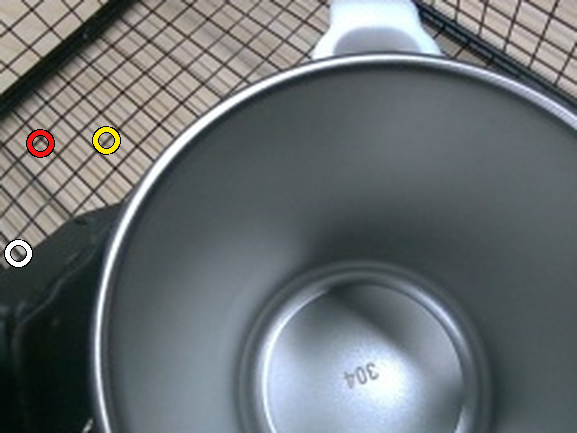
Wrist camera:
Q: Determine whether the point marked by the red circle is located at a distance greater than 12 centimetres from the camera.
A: yes
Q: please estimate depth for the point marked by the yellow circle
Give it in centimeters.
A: about 23.5 centimetres
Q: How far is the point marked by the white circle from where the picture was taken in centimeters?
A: about 22.8 centimetres
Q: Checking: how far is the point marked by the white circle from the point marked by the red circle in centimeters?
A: about 5.0 centimetres
